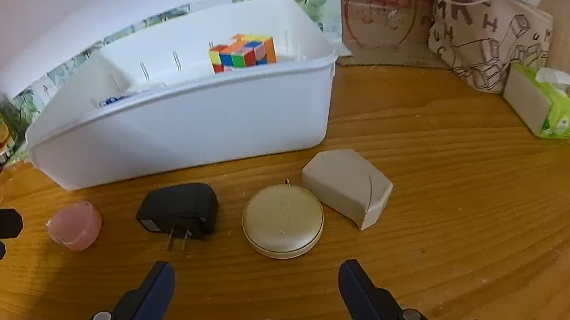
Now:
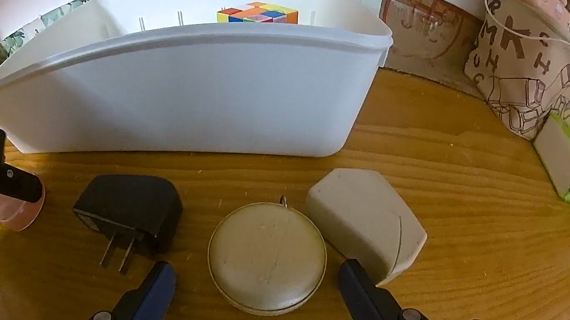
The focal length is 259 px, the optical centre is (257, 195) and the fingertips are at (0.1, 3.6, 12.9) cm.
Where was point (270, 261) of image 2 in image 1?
[284, 221]
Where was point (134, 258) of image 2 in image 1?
[189, 242]
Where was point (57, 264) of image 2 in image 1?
[125, 263]
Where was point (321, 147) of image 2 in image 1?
[308, 141]
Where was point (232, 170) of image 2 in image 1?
[248, 170]
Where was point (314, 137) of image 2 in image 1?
[301, 136]
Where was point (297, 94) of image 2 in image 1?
[280, 109]
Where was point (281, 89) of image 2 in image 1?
[268, 108]
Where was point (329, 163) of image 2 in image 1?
[316, 151]
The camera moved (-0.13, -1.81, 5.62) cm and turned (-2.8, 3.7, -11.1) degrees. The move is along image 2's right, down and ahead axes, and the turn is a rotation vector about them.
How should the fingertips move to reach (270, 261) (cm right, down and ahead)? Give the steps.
In image 1: (284, 221)
Lens distortion: small
Without the rotation = (284, 221) rotated by (2.8, -3.7, 11.1) degrees = (263, 211)
Shift in y = 211 - 261 = -50 px
Pixels from centre = 211 - 195 = 16 px
Depth = (focal length · move down - pixels from centre · move ahead) / shift = (259 · (-1.81) - 16 · 5.62) / (-50) = (-468.79 - 89.92) / (-50) = -558.71 / (-50) = 11.2 cm
Right of the camera = (x - centre x) · depth / focal length = (270 - 257) · 11.2 / 259 = 0.6 cm
Down from the camera = (y - centre y) · depth / focal length = (261 - 195) · 11.2 / 259 = 2.9 cm
Offset = (right, down, depth) - fingertips = (0.6, 2.9, 11.2) - (0.1, 3.6, 12.9) = (0.5, -0.7, -1.7) cm
Is that point where the fingertips would close? maybe
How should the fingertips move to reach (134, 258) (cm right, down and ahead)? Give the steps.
In image 1: (189, 242)
Lens distortion: too large to triangulate
Depth ≈ 12.3 cm
Right of the camera ≈ -6.5 cm
Down from the camera ≈ 3.4 cm
Offset = (right, down, depth) - fingertips = (-6.5, 3.4, 12.3) - (0.1, 3.6, 12.9) = (-6.6, -0.2, -0.6) cm
Is that point where the fingertips would close? no
